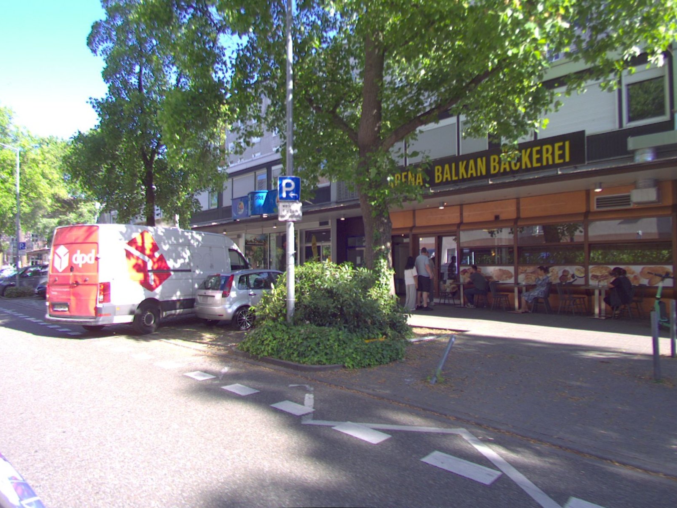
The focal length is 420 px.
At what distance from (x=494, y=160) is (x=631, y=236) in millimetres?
5315

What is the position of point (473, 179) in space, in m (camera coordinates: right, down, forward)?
(3.83, -2.07, 12.09)

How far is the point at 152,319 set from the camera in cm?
1010

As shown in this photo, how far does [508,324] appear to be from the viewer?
10.3 meters

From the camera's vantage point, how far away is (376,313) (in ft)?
24.6

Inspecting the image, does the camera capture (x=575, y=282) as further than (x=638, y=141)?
Yes

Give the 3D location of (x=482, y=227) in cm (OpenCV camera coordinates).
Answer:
(466, -82, 1376)

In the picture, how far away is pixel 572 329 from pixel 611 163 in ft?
16.7

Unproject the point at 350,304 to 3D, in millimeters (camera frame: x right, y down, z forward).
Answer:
(212, 836, 7271)

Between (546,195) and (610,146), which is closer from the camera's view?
(610,146)

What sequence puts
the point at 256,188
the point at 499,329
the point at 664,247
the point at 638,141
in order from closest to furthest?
the point at 499,329 → the point at 638,141 → the point at 664,247 → the point at 256,188

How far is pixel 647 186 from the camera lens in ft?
34.4

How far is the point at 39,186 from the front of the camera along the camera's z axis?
3247 cm

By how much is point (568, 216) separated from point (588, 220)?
54 cm

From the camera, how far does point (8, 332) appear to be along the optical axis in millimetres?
10726

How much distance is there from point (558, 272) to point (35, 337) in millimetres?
13706

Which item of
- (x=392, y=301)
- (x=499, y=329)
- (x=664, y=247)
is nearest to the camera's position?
(x=392, y=301)

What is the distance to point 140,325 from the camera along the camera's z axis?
31.6 feet

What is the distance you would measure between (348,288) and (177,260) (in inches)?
225

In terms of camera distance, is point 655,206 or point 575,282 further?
point 575,282

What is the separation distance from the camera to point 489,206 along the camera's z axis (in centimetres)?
1388

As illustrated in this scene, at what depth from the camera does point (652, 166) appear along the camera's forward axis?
9274 mm

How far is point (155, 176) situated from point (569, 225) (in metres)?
15.0
